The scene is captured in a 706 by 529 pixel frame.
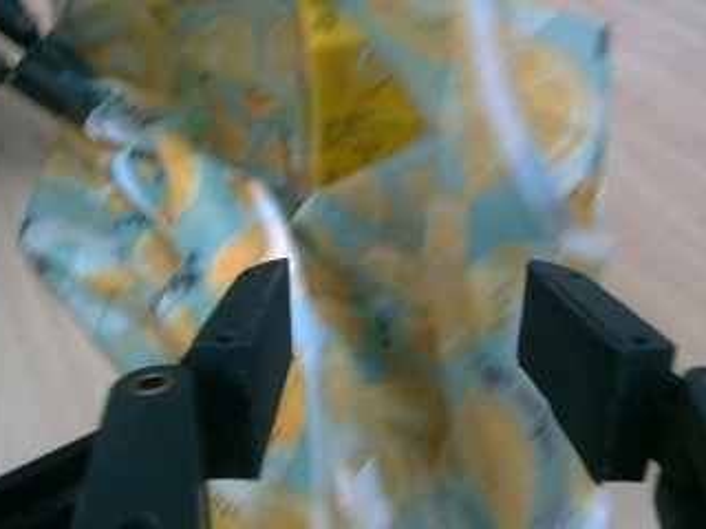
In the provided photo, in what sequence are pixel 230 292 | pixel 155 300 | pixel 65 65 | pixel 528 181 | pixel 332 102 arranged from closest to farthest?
pixel 230 292
pixel 528 181
pixel 332 102
pixel 155 300
pixel 65 65

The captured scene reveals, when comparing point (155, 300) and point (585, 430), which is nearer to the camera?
point (585, 430)

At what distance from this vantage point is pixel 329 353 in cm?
18.8

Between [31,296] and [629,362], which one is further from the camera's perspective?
[31,296]

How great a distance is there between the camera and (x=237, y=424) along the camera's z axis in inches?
2.84

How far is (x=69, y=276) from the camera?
20.8cm

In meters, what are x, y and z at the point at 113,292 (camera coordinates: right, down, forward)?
(-0.100, 0.012, 0.203)

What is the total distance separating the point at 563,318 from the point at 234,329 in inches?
2.20

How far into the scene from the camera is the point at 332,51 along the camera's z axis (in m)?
0.15

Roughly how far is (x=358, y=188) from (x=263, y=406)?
0.405 ft

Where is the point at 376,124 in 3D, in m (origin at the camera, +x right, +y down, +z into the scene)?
(0.009, -0.051, 0.174)

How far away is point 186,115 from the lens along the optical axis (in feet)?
0.79

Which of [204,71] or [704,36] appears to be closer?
[204,71]

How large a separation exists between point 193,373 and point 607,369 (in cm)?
6.1

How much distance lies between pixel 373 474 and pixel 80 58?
0.23 m

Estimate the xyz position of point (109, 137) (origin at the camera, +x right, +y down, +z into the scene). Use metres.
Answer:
(-0.113, -0.059, 0.225)

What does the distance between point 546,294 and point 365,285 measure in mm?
114

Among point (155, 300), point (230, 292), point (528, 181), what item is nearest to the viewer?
point (230, 292)

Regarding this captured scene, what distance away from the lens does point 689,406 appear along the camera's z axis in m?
0.06

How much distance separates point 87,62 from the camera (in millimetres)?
234

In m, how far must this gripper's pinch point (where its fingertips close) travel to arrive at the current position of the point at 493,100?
0.06

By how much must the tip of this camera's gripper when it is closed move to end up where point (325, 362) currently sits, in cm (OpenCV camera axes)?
(-2.2, 3.1, 7.4)

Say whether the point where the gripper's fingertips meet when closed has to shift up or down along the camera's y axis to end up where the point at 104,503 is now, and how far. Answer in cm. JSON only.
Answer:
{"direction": "down", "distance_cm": 1.7}

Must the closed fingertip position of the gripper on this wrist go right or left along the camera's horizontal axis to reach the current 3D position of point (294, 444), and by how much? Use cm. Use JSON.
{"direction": "left", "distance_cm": 3.0}

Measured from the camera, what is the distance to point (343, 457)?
6.49 inches

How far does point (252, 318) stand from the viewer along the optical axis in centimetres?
7.8

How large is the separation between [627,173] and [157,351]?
0.855ft
